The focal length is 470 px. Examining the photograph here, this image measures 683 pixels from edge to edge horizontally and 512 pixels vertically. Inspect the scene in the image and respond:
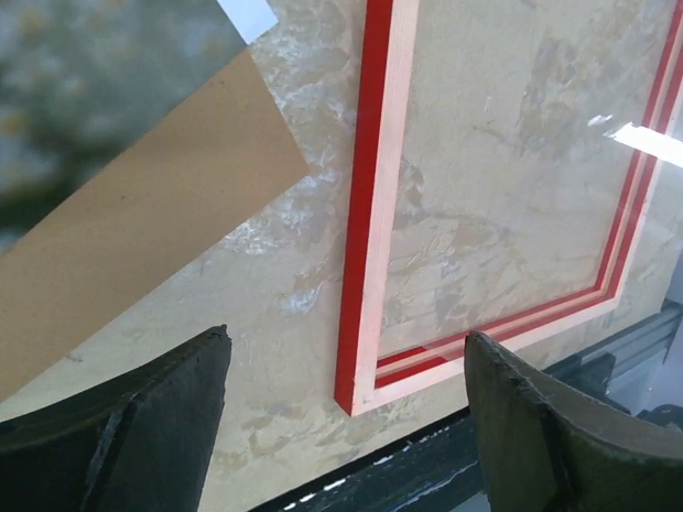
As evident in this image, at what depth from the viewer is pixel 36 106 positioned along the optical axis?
0.546 feet

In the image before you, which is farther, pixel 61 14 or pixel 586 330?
pixel 586 330

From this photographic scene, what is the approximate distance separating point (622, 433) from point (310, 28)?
0.663ft

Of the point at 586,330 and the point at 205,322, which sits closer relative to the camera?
the point at 205,322

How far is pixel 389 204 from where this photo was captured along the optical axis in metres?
0.249

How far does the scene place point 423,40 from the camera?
249mm

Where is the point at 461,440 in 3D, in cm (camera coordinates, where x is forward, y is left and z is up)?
(42.2, -10.9, -16.9)

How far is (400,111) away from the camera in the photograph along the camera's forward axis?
0.233m

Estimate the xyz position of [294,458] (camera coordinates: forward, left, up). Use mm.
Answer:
(307, 30, -131)

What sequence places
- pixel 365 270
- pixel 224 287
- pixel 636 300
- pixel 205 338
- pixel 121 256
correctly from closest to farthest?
1. pixel 205 338
2. pixel 121 256
3. pixel 224 287
4. pixel 365 270
5. pixel 636 300

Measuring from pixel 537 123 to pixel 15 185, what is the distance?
0.302 metres

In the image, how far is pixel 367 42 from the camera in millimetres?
228

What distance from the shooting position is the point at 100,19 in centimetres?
16.8

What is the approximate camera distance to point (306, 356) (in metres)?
0.281

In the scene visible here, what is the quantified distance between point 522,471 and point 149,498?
0.074m

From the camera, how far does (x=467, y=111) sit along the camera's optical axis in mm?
284

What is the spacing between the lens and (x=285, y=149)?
22.6cm

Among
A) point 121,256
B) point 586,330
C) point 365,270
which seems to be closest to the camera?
point 121,256

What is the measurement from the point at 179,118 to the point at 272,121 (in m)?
0.042

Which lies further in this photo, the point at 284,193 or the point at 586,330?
the point at 586,330

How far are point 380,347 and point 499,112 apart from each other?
0.172 m

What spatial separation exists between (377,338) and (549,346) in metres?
0.260

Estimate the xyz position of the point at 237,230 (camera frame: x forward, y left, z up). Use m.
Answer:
(0.229, 0.049, 0.012)
